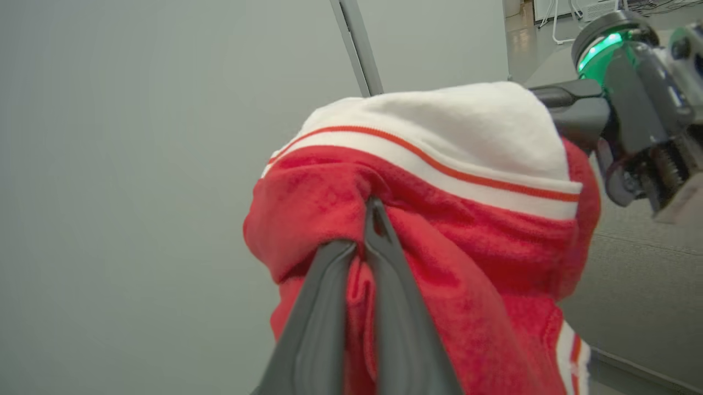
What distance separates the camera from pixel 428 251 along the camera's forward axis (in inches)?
3.50

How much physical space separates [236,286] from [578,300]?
0.596 m

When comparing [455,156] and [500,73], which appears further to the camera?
[500,73]

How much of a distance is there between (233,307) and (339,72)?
58.2 centimetres

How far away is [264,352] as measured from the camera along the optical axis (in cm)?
60.3

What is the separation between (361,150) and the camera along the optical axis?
9.9 cm

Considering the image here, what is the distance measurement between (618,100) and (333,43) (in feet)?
2.014

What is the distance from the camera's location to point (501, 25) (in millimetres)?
1172

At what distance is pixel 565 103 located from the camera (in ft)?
0.434

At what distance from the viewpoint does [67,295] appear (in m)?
0.364

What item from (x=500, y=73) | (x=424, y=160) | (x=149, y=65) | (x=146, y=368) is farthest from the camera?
(x=500, y=73)

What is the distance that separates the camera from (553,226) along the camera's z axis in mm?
104

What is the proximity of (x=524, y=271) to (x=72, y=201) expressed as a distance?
527 mm

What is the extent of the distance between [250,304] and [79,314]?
28.1 centimetres

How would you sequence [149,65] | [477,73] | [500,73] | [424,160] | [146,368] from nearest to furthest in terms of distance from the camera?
[424,160]
[149,65]
[146,368]
[477,73]
[500,73]

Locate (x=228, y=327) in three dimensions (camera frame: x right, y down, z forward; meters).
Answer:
(-0.256, 0.289, 0.540)

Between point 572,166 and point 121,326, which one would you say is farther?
point 121,326

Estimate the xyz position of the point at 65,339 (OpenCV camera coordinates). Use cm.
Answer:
(-43.1, 22.9, 36.6)

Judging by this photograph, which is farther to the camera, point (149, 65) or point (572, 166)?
point (149, 65)

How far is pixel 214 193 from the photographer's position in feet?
1.612

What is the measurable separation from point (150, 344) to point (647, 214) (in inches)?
30.98

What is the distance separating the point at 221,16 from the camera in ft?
1.478

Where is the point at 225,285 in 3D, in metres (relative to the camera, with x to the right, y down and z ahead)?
(-0.254, 0.194, 0.526)
